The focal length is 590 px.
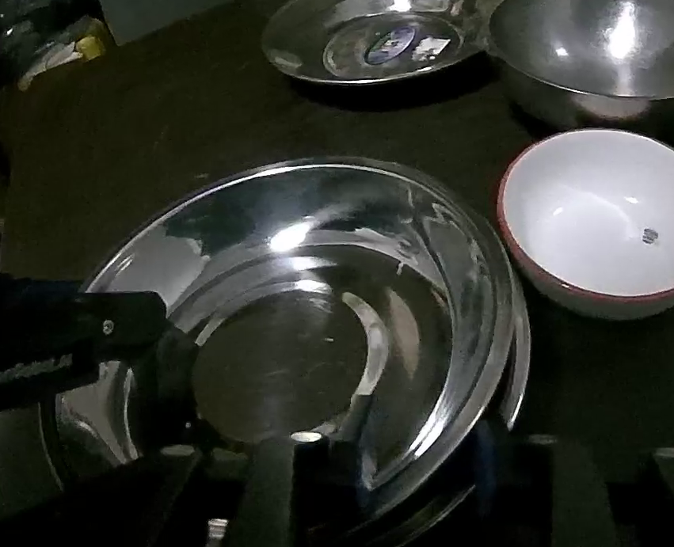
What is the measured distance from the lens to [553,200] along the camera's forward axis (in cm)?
22.8

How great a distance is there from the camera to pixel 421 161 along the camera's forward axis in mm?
290

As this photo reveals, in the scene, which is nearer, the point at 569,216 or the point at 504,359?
the point at 504,359

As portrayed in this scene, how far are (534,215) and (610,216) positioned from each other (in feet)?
0.12

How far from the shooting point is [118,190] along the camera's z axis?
33.7 centimetres

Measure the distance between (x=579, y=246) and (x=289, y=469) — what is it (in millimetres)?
178

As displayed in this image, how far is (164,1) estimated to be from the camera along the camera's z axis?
1023 mm

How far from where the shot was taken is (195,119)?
0.36 metres

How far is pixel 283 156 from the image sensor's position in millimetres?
317

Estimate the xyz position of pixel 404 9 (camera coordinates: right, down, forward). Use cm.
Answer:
(4.2, -18.4, 37.9)

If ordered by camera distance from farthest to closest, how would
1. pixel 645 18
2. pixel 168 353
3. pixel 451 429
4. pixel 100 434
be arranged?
1. pixel 645 18
2. pixel 168 353
3. pixel 100 434
4. pixel 451 429

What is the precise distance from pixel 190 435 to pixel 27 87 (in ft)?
5.21

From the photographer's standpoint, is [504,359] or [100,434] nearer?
[504,359]

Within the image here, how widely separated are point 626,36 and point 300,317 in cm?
23.1

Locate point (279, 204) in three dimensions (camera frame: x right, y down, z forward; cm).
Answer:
(-2.3, -2.6, 22.6)

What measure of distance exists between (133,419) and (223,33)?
1.108 feet

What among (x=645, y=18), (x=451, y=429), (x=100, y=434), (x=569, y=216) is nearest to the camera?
(x=451, y=429)

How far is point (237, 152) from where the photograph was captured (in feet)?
1.08

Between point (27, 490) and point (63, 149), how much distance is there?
25.1 cm

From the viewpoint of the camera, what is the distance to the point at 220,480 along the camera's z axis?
0.09m

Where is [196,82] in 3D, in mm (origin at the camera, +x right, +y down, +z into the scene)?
(-103, -133, 393)

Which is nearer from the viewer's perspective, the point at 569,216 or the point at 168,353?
the point at 168,353

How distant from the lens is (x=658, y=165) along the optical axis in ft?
0.70
